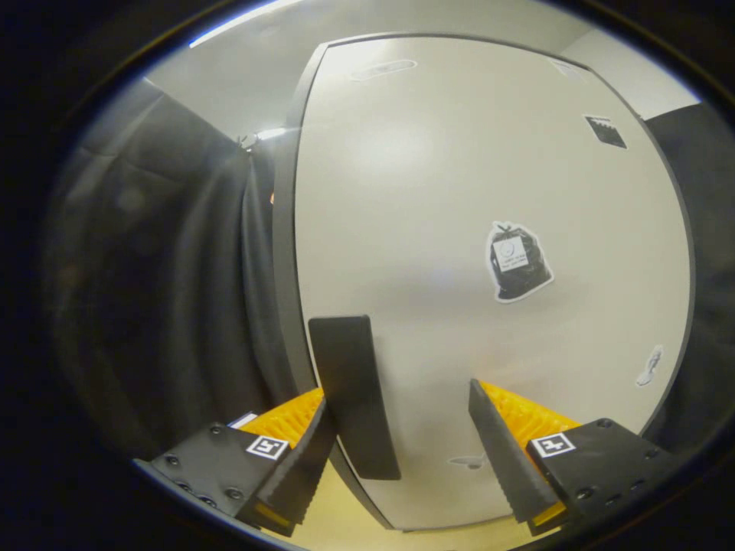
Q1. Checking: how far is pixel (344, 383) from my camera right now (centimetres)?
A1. 11.3 cm.

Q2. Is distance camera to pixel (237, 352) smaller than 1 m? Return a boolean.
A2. True

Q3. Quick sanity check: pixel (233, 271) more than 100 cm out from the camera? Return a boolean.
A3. False

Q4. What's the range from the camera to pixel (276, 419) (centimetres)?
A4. 9.6 cm.

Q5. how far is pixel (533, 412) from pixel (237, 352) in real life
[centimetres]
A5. 70.7 cm.

